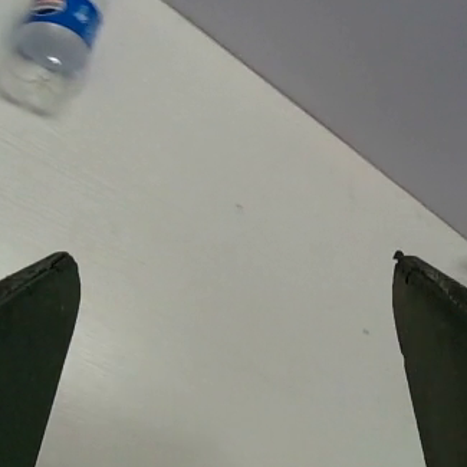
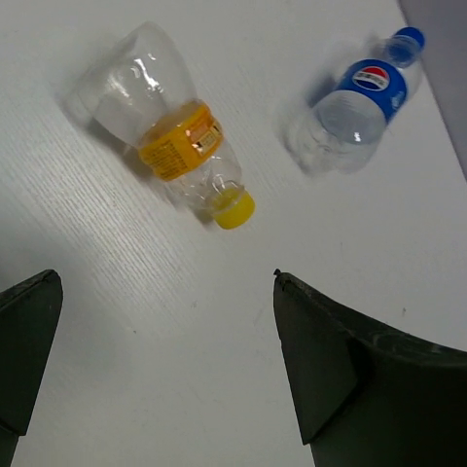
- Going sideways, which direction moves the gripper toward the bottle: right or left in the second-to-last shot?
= left
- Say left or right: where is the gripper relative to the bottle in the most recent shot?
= right
